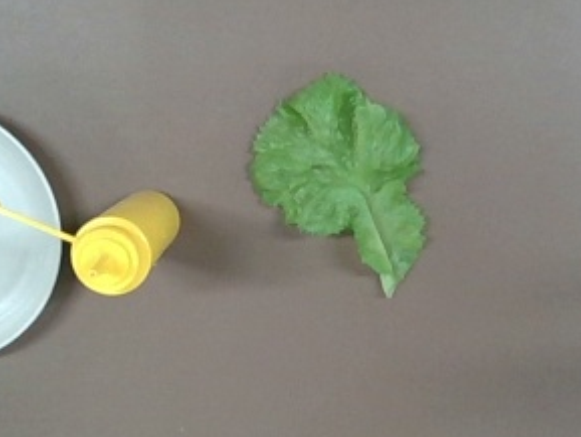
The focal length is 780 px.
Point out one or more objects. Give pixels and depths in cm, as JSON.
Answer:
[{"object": "lettuce", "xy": [342, 166], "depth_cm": 57.3}]

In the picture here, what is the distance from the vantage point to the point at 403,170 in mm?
576

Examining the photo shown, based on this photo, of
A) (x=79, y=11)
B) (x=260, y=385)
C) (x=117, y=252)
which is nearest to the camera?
(x=117, y=252)

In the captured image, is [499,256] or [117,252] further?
[499,256]

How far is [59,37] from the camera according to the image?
0.58 metres

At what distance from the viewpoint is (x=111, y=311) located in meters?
0.61

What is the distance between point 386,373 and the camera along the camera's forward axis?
612 millimetres

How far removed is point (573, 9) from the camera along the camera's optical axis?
570 mm

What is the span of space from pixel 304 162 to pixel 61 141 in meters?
0.18

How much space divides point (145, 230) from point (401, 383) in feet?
0.83

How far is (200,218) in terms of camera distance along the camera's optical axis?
0.60m

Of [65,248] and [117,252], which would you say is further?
[65,248]

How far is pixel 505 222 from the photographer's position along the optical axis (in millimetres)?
594

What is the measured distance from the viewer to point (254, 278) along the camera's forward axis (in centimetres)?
60.3

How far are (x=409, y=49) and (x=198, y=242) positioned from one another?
0.22 metres

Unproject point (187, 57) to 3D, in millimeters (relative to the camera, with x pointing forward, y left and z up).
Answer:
(579, 76, 119)

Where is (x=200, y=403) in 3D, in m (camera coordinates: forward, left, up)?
(0.617, 0.071, -0.146)

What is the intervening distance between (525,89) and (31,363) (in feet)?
1.43
